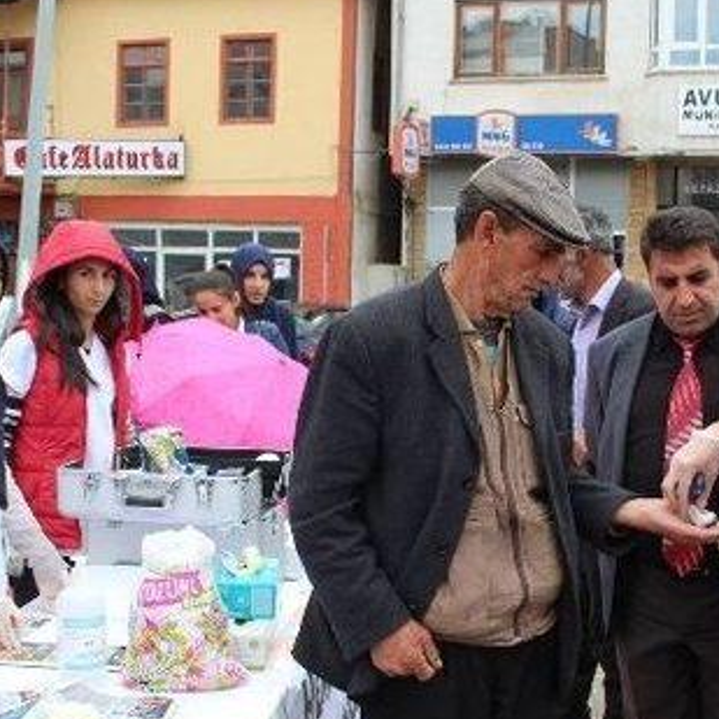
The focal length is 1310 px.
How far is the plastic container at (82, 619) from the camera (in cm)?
285.2
